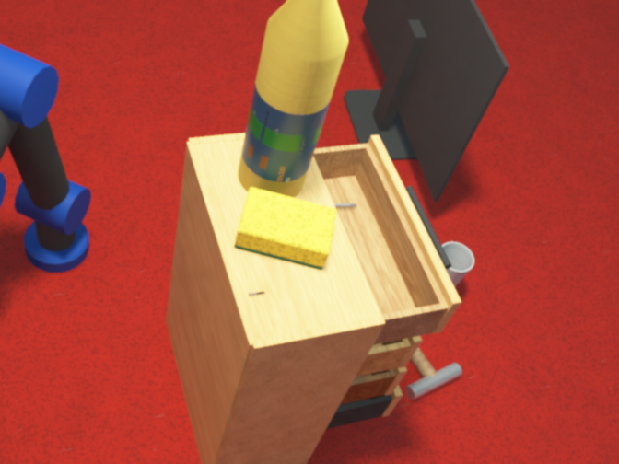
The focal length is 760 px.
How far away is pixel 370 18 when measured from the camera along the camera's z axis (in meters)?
1.834

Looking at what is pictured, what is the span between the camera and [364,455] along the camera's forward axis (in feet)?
4.206

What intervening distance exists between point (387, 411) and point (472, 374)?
0.936 ft

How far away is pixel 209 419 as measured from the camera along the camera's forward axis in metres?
1.103

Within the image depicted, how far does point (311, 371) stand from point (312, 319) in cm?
9.6

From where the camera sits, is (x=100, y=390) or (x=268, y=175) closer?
(x=268, y=175)

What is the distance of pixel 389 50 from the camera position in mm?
1740

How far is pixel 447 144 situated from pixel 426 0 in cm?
30.4

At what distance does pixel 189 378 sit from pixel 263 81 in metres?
0.568

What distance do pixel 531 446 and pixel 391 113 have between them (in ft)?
2.505

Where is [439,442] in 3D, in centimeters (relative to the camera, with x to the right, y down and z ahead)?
(22.5, 36.3, 132.6)

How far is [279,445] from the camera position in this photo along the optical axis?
3.685 ft

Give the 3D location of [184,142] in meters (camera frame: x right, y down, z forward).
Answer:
(-0.266, -0.191, 1.623)

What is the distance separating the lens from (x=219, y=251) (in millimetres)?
910

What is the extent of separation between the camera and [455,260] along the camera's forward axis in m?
1.483

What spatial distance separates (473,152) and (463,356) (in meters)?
0.554

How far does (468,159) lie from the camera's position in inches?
69.79

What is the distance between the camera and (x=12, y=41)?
66.86 inches

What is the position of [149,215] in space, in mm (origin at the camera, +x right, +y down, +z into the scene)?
(-312, -32, 1487)
